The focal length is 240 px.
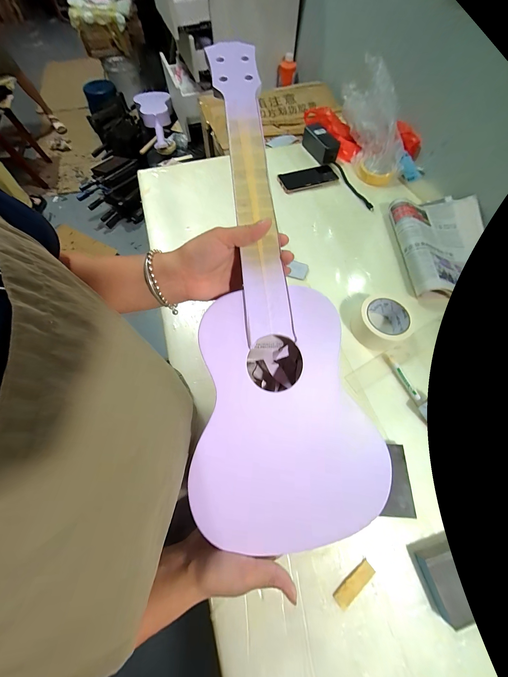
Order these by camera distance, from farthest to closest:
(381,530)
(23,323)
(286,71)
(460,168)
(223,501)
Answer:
(286,71) > (460,168) > (381,530) > (223,501) > (23,323)

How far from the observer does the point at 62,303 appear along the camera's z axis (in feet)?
0.448

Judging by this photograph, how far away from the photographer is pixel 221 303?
0.809ft

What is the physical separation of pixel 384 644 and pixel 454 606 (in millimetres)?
101

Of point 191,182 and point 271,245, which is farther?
point 191,182

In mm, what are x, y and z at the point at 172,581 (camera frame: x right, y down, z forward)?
(-77, 227, 221)

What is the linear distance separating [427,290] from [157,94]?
182.9 cm

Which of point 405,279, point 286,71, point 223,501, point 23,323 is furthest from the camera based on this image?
point 286,71

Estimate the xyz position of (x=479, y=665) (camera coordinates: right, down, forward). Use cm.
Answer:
(27.6, 40.0, 28.9)

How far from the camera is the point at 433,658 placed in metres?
0.295

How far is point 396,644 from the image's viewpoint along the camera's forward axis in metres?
0.300

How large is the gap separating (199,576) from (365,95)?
3.273 feet

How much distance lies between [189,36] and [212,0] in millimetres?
188

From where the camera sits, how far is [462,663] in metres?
0.293

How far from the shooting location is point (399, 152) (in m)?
0.629

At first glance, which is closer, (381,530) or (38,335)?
(38,335)

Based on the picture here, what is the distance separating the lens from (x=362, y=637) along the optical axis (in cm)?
30.2

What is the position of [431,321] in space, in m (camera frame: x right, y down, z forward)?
(0.370, -0.036, 0.492)

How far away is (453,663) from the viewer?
0.293 meters

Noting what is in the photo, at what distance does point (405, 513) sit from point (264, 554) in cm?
23.9

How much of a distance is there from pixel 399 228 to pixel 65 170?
2569 millimetres

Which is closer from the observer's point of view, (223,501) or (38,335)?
(38,335)

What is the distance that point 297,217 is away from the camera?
63.3cm
